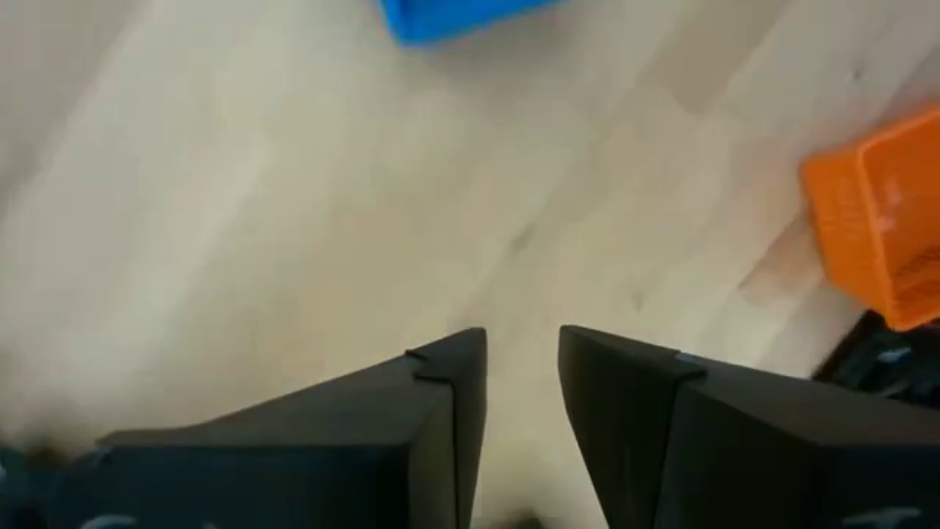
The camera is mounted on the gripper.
In the gripper frame, the vertical correction needed to align with the blue basket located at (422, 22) is 8.8 centimeters up.
For the fingers to line up with the blue basket, the hand should shift 3.5 centimeters left.
The axial distance from the jaws to the blue basket is 15.5 centimeters.
